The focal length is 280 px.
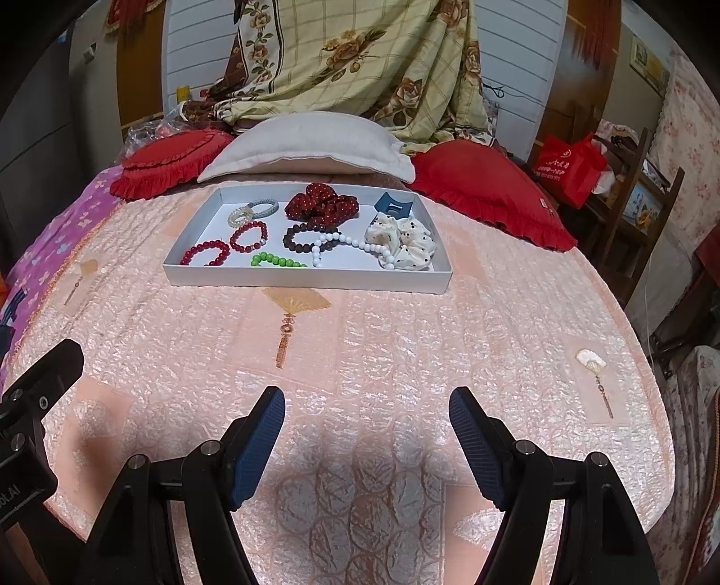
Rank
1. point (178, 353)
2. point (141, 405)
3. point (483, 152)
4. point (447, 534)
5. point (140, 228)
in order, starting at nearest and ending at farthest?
point (447, 534)
point (141, 405)
point (178, 353)
point (140, 228)
point (483, 152)

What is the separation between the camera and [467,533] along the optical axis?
0.154 meters

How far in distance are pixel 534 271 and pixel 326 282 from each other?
0.335 m

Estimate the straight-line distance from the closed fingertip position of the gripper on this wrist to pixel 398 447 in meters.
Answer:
0.099

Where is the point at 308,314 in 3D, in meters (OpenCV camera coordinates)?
(-0.055, -0.005, 0.276)

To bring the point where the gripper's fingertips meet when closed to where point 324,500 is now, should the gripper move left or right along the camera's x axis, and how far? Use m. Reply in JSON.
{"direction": "left", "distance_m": 0.029}

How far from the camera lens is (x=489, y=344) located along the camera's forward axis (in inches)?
10.92

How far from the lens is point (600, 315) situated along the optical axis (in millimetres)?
343

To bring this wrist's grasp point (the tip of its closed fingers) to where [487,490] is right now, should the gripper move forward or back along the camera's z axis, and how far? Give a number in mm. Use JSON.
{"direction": "back", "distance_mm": 63}

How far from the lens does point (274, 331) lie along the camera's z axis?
0.258 meters

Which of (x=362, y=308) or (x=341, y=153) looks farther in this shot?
(x=341, y=153)

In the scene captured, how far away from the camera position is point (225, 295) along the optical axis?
27.9 cm

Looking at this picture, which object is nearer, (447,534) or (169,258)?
(447,534)

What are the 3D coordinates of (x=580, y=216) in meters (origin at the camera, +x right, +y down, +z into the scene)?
(0.887, -0.420, 0.813)

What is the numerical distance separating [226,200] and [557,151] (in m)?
1.297

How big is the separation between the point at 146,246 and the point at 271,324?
0.902ft

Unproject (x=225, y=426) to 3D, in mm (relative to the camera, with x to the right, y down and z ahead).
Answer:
(-110, 85, 191)

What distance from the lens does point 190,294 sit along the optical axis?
0.895 ft

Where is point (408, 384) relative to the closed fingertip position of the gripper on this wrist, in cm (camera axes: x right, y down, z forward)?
(3.9, 2.0, 10.8)

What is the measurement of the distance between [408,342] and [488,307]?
12.2cm

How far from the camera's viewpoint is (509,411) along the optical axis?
8.96 inches

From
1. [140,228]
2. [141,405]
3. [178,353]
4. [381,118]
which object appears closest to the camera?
[141,405]

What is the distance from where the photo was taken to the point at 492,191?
1.488 ft

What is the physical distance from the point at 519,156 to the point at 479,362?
1.272 meters

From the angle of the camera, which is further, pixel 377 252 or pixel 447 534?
pixel 377 252

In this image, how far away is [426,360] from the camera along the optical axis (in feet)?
0.841

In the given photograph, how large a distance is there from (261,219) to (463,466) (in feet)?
1.320
